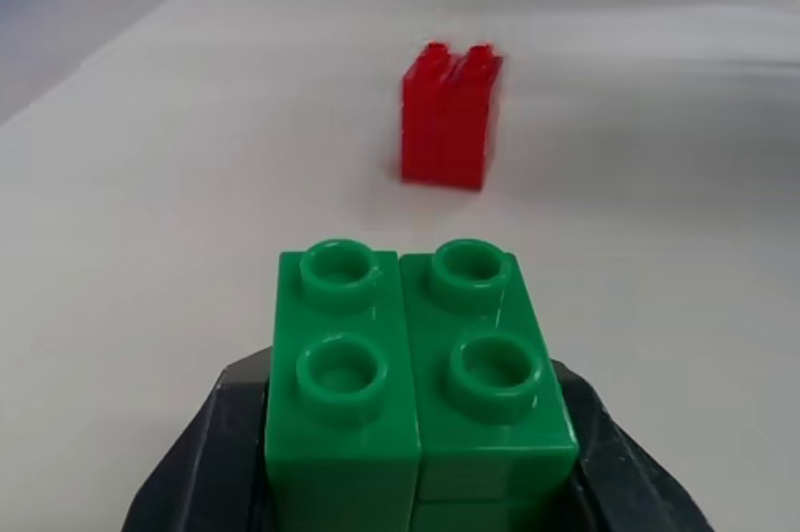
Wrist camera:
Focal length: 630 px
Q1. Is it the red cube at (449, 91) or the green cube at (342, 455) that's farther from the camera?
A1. The red cube

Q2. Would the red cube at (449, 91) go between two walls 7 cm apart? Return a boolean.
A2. True

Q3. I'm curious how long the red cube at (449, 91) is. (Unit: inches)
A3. 1.7 in

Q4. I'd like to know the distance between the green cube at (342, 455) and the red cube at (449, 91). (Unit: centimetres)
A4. 17.4 cm

